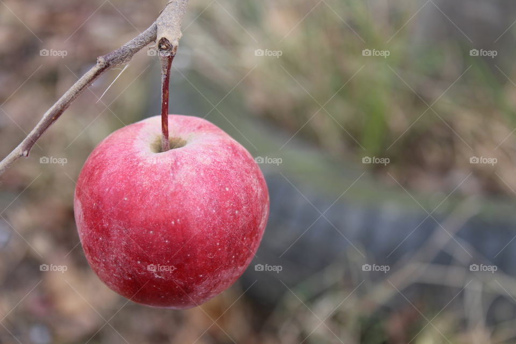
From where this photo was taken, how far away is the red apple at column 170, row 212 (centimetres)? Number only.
27.7

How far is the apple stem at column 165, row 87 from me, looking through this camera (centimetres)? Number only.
27.0

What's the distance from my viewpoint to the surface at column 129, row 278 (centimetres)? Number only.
29.2

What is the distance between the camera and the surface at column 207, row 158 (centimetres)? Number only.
28.7

